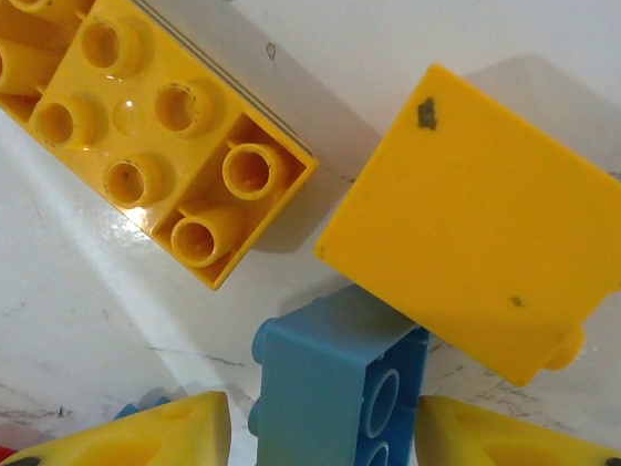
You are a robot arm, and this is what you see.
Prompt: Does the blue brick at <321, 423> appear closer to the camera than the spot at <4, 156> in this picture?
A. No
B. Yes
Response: B. Yes

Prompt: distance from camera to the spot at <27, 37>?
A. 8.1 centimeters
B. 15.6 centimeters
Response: A. 8.1 centimeters

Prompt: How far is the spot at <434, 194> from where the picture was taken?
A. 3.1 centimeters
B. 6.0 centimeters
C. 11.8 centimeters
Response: B. 6.0 centimeters

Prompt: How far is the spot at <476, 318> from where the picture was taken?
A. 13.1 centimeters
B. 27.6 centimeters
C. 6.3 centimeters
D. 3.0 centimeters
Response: C. 6.3 centimeters

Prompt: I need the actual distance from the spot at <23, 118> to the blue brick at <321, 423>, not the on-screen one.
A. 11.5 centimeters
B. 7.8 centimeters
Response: B. 7.8 centimeters

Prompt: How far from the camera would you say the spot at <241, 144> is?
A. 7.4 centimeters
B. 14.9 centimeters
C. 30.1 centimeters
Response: A. 7.4 centimeters

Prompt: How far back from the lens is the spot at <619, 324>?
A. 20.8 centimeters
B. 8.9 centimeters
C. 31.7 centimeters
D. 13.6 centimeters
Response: B. 8.9 centimeters

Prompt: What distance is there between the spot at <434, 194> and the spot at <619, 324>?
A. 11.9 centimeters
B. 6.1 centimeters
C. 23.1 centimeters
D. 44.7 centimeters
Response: B. 6.1 centimeters

